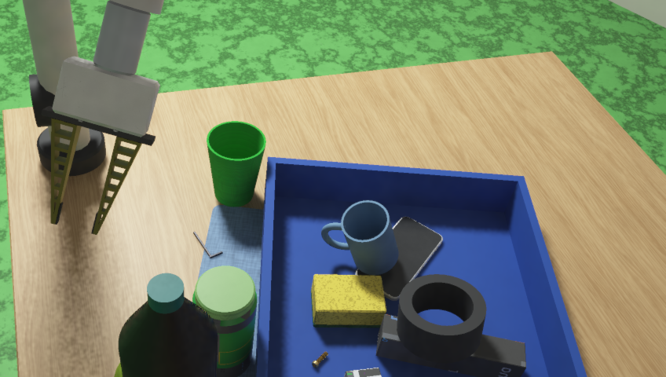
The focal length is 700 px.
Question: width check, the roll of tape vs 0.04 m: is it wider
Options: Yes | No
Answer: Yes

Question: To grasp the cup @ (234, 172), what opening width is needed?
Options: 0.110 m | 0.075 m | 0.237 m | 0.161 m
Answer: 0.075 m

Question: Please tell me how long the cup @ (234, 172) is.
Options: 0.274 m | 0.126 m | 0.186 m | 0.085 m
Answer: 0.126 m

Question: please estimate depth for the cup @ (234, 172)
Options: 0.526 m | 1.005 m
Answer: 1.005 m

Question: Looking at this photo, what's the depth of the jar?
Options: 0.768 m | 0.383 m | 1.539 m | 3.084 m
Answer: 0.768 m

